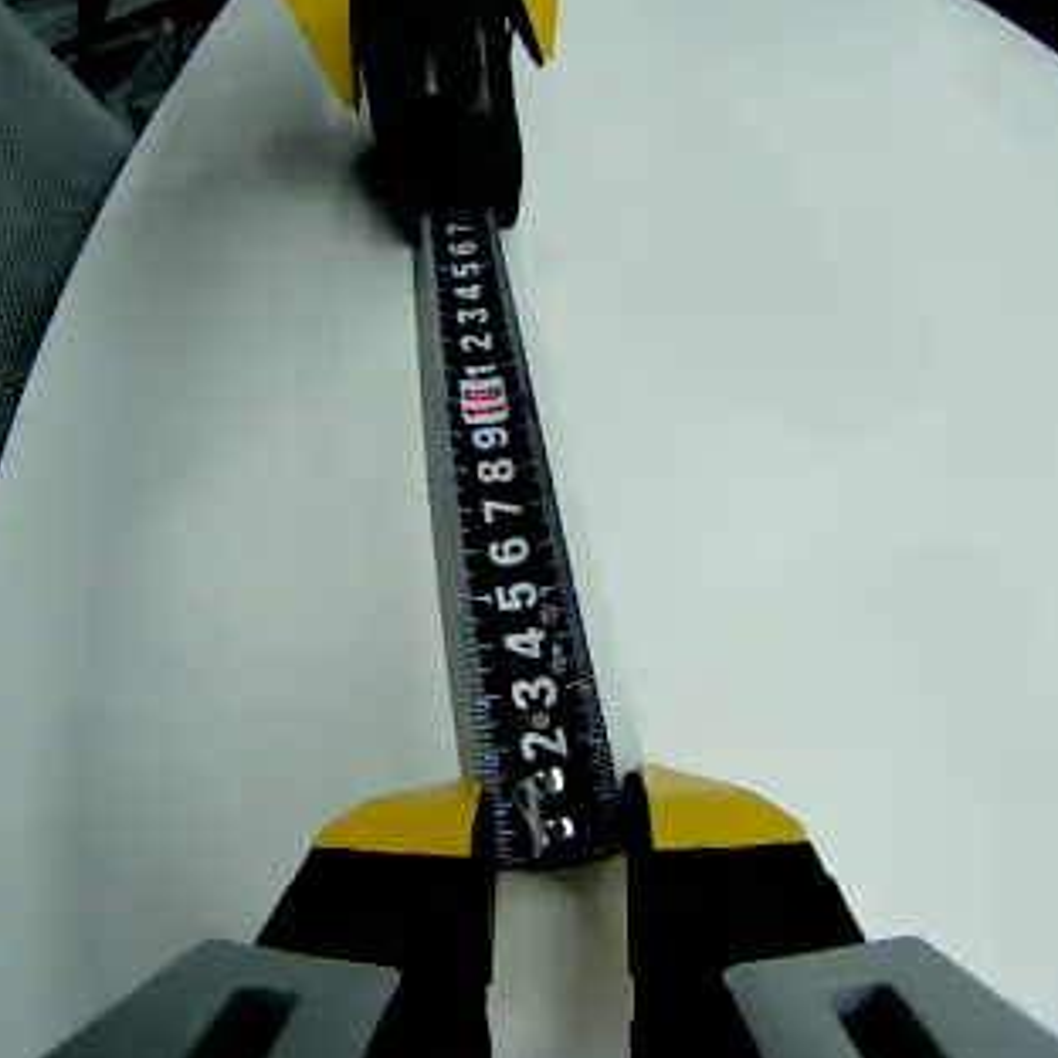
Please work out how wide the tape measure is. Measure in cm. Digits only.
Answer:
2.6
